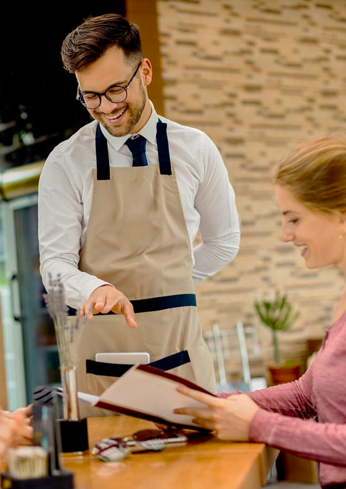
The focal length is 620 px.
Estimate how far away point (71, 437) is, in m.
1.284
